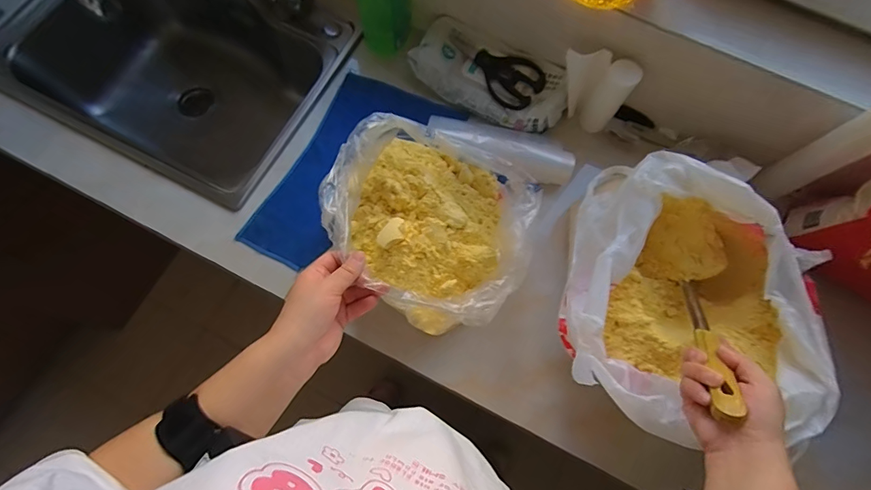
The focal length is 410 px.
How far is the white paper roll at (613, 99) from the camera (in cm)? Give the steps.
Edges: (634, 61), (582, 128)
Actual span ≈ 13.8 cm
Span in pixels = √((634 - 582)² + (128 - 61)²) = 85 px
Distance from the camera = focal length · actual span / span in pixels = 410 · 13.8 / 85 = 66.6 cm
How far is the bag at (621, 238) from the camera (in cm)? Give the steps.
Edges: (691, 157), (691, 449)
Actual span ≈ 38.0 cm
Span in pixels = 449 - 157 = 292 px
Distance from the camera = focal length · actual span / span in pixels = 410 · 38.0 / 292 = 53.4 cm
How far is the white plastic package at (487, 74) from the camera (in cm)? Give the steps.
Edges: (409, 49), (560, 118)
Actual span ≈ 28.8 cm
Span in pixels = √((560 - 409)² + (118 - 49)²) = 166 px
Distance from the camera = focal length · actual span / span in pixels = 410 · 28.8 / 166 = 71.1 cm
